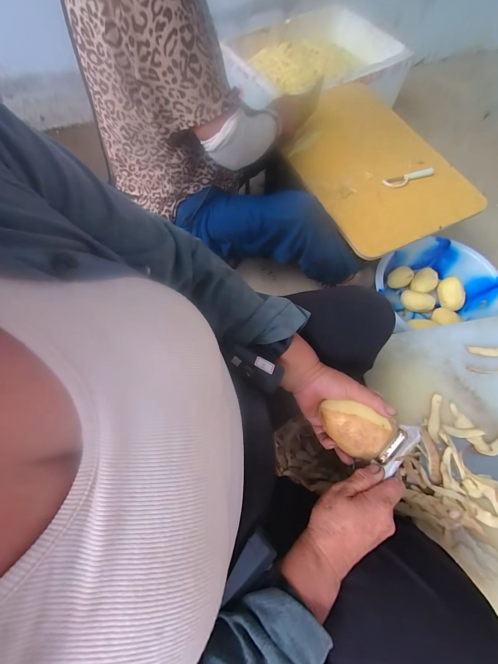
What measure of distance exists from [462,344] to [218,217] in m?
0.589

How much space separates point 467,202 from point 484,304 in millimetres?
326

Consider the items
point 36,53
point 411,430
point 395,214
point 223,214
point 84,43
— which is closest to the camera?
point 411,430

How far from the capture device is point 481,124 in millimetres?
1285

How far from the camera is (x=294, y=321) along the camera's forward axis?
1.165ft

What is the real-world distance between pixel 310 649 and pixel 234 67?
1.253 m

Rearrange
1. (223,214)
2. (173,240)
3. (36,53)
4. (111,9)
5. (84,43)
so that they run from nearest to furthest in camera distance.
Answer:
(173,240)
(111,9)
(84,43)
(223,214)
(36,53)

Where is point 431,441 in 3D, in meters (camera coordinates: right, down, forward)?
(0.326, 0.195, 0.470)

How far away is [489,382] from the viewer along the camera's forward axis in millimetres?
519

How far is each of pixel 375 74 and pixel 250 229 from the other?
859 millimetres

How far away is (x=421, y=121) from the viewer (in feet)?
3.984

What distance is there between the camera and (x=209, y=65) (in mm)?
384

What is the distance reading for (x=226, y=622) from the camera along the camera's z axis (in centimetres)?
23.0

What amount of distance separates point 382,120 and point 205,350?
90.7 cm

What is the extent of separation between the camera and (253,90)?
84.7 cm

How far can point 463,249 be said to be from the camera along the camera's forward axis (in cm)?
81.9

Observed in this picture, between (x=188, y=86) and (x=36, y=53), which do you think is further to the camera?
(x=36, y=53)

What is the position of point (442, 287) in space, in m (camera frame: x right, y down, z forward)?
(0.630, -0.144, 0.862)

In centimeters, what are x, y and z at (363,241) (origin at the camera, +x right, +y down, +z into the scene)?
(27.9, -22.0, 64.3)

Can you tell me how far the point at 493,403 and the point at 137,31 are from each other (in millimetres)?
830

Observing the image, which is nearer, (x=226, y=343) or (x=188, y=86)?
(x=226, y=343)

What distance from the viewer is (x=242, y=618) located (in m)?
0.230

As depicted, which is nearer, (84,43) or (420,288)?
(84,43)
